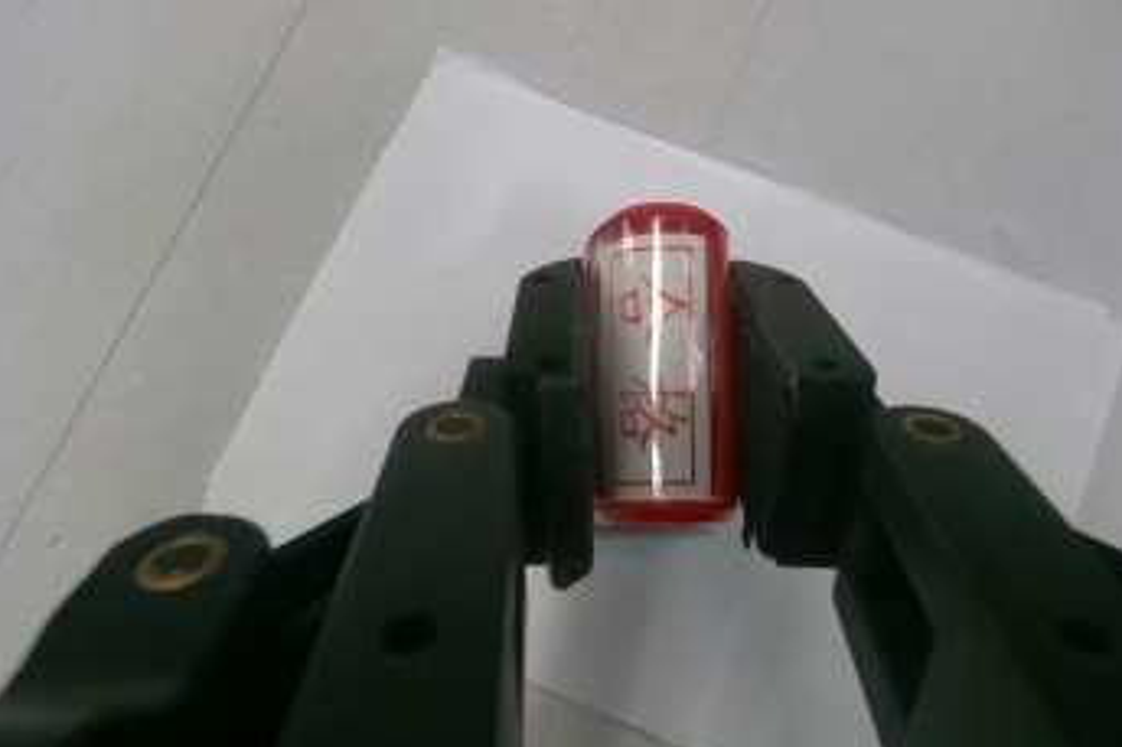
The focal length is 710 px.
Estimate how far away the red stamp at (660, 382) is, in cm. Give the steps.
True size ≈ 4.7 cm
Edge pixels: (654, 203), (666, 522)
Size in pixels = √((666 - 654)² + (522 - 203)²) = 319 px
Depth = focal length × true size / size in pixels = 710 × 4.7 / 319 = 10.5 cm
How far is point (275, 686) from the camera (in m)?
0.064
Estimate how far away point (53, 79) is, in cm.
14.7
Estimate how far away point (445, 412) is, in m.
0.082
